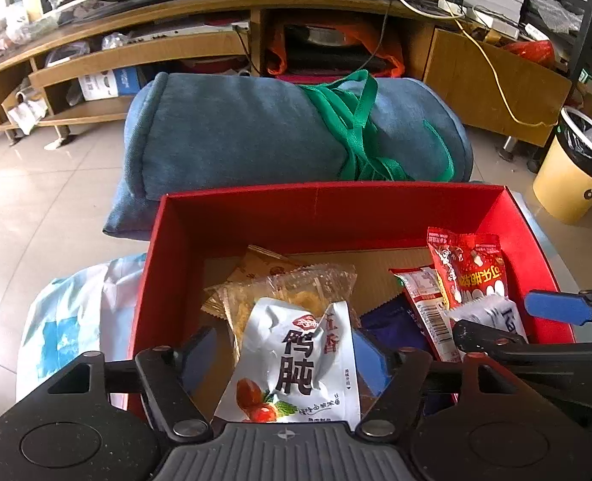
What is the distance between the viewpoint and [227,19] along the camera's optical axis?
587mm

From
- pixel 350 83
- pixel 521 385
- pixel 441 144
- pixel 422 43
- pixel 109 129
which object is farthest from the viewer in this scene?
pixel 109 129

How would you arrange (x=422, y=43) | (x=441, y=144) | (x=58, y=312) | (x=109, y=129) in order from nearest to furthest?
(x=58, y=312)
(x=441, y=144)
(x=422, y=43)
(x=109, y=129)

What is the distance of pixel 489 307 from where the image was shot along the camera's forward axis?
0.18 m

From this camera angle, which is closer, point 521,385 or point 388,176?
point 521,385

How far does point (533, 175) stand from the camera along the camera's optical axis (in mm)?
806

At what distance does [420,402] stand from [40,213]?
36.94 inches

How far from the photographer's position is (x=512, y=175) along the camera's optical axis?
2.614 feet

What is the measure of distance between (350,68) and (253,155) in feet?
1.97

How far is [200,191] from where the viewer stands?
0.22 m

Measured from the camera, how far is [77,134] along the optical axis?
2.881 ft

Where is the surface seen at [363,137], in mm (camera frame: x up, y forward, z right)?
(95, 279, 62)

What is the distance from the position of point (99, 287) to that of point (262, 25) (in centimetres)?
64.7

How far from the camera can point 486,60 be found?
54.8cm

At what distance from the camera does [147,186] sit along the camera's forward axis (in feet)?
0.72

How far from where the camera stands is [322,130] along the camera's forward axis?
0.28 m

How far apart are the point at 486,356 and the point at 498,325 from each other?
110mm

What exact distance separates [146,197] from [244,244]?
88 millimetres

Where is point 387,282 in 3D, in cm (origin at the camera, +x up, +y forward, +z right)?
(-3.3, 24.7, 7.4)

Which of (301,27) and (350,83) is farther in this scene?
(301,27)

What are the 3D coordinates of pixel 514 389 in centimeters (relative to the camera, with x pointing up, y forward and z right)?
(-3.9, 6.4, 6.0)

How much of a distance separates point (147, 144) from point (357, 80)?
24.5 centimetres

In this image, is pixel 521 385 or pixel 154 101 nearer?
pixel 521 385
